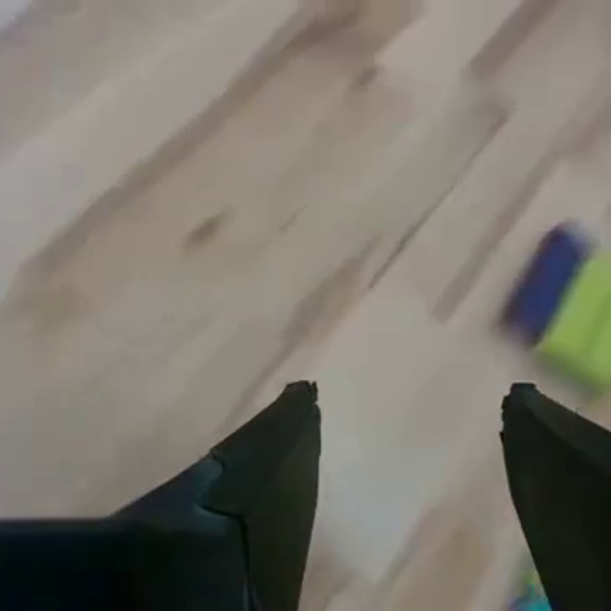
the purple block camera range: 32.3 cm
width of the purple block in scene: 2.4 cm
